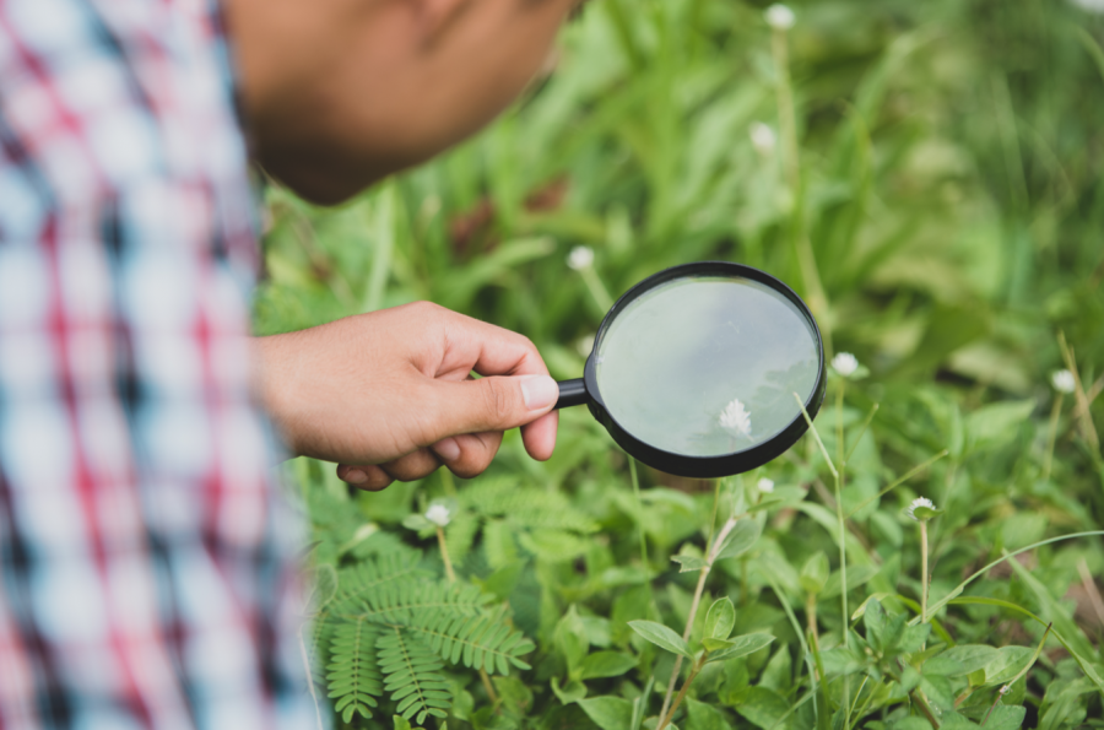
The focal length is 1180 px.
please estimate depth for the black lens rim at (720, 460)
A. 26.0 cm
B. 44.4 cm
B.
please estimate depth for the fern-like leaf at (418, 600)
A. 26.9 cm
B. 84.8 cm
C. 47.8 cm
C.
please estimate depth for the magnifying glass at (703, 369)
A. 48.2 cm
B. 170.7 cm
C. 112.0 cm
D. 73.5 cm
A.
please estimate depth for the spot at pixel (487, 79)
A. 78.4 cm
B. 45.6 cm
B.
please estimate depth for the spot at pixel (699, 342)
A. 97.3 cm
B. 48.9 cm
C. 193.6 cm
B.
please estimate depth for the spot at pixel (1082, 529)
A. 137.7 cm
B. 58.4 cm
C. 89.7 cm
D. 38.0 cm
B.
